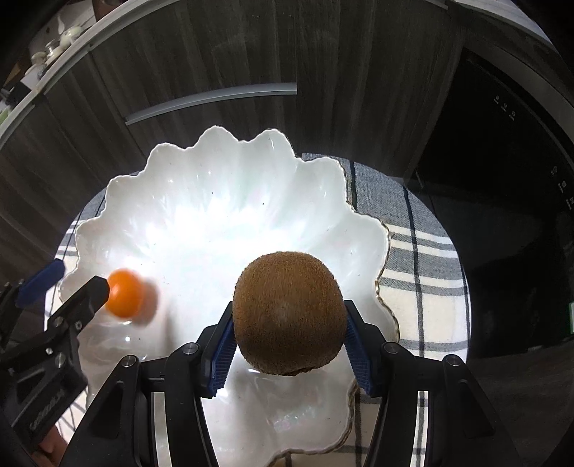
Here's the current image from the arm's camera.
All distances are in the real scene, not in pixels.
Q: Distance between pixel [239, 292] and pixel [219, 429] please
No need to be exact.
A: 12 cm
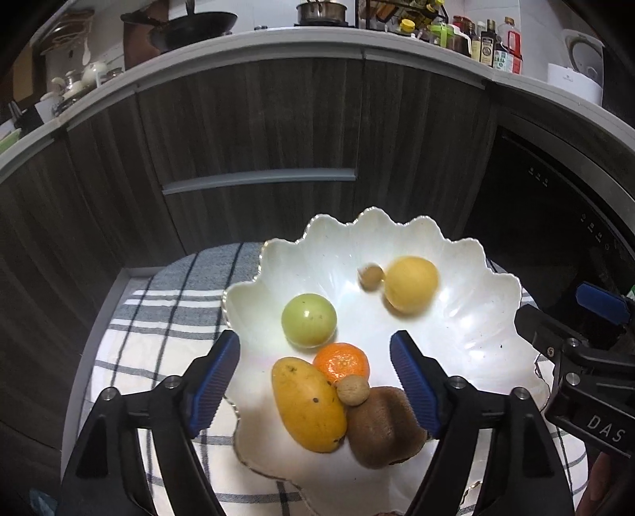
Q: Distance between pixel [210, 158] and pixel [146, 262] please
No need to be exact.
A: 56 cm
